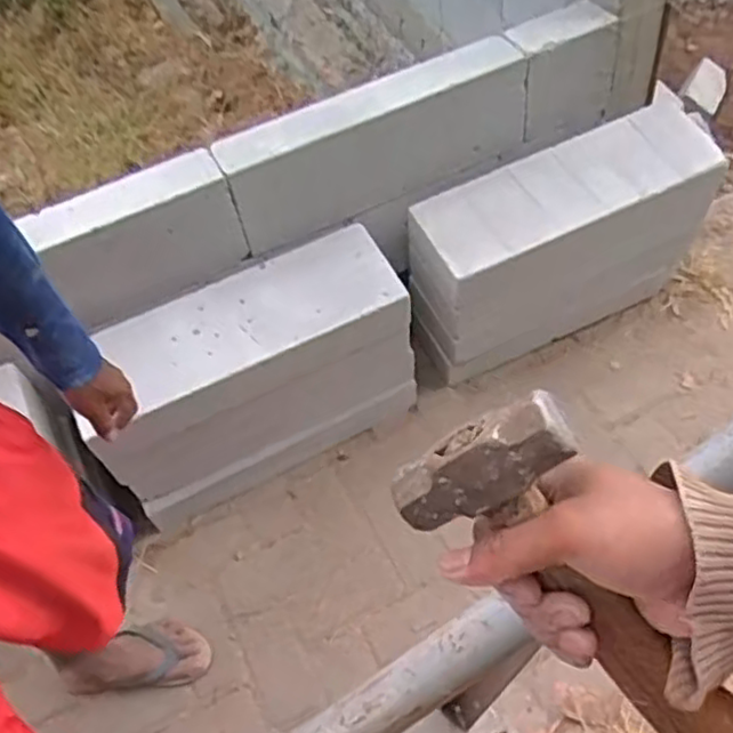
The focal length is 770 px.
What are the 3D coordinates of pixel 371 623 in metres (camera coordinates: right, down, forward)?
(0.009, 0.465, 1.388)

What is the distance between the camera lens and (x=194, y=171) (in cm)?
125.9

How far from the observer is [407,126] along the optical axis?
4.512 ft

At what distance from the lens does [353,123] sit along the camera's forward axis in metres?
1.328

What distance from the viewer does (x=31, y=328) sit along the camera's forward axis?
786mm

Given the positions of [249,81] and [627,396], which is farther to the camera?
[249,81]

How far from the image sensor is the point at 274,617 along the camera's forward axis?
1.402m

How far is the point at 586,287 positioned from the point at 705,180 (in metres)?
0.306

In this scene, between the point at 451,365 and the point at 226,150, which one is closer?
the point at 226,150

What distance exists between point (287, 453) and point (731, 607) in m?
1.280

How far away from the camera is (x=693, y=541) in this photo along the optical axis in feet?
1.045

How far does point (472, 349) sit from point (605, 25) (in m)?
0.640

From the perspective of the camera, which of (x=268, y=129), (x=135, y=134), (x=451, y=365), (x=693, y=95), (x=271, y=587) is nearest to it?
(x=268, y=129)

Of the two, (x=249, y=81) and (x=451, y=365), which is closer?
(x=451, y=365)

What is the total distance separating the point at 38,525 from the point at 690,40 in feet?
6.973

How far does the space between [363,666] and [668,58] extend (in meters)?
1.856

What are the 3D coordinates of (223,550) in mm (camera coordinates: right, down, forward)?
(-278, 357, 1489)

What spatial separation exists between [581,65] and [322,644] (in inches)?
45.94

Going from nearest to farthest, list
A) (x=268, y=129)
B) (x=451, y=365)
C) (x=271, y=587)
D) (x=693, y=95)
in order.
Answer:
(x=268, y=129), (x=271, y=587), (x=451, y=365), (x=693, y=95)

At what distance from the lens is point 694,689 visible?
1.097 feet

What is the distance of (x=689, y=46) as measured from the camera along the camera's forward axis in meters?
2.174

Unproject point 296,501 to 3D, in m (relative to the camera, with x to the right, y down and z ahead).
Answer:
(-0.140, 0.269, 1.527)

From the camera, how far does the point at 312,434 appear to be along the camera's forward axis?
153.1cm
